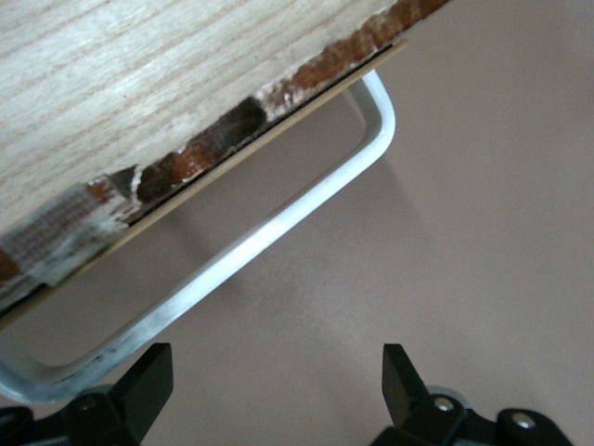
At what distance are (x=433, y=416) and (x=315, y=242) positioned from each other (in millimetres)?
195

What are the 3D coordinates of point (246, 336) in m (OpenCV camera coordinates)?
(-0.040, 0.083, 0.271)

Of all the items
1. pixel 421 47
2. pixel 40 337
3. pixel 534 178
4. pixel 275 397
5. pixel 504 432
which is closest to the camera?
pixel 504 432

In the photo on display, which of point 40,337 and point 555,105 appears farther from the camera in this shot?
point 555,105

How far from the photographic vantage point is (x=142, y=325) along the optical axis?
119 mm

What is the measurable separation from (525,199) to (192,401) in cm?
35.2

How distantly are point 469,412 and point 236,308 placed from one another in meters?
0.192

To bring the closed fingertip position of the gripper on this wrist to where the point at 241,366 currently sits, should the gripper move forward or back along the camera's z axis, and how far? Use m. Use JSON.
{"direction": "forward", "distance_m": 0.105}

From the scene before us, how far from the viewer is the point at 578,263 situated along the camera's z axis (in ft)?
1.227

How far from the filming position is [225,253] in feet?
0.422

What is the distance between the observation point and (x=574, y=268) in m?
0.373

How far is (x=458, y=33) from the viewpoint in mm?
333

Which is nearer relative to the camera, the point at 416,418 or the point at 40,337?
the point at 416,418

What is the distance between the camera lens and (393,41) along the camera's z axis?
10.4cm

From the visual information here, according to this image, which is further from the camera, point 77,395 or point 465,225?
point 465,225

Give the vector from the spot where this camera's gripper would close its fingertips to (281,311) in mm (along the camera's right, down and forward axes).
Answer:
(-4, 3, 115)

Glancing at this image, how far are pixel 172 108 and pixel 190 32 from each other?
0.033m

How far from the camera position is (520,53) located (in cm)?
35.5

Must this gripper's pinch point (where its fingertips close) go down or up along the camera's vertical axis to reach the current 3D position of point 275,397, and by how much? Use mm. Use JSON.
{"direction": "down", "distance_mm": 69}

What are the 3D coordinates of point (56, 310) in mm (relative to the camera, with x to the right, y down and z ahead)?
(-160, 55, 234)

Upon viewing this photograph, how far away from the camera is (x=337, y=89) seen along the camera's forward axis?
0.104 m

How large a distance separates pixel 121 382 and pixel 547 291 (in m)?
0.394

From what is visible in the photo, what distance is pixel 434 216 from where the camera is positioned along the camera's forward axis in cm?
32.3

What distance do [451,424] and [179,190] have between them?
0.097 metres

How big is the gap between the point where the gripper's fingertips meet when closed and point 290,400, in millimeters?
137

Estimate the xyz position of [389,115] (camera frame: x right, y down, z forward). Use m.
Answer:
(0.036, -0.045, 0.146)

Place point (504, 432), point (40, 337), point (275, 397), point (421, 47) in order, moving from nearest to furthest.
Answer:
point (504, 432), point (40, 337), point (275, 397), point (421, 47)
